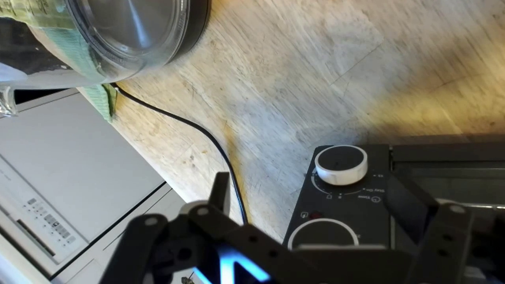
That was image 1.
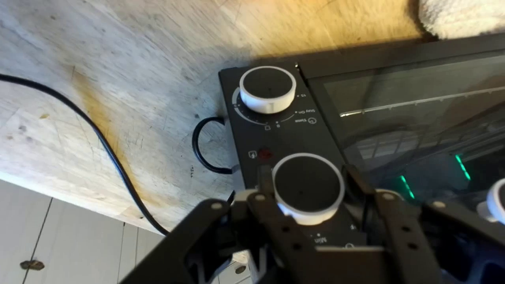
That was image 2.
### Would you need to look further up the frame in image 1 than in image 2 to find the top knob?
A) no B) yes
A

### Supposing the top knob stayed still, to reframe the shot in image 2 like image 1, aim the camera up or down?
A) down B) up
B

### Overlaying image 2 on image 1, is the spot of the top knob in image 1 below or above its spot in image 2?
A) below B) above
A

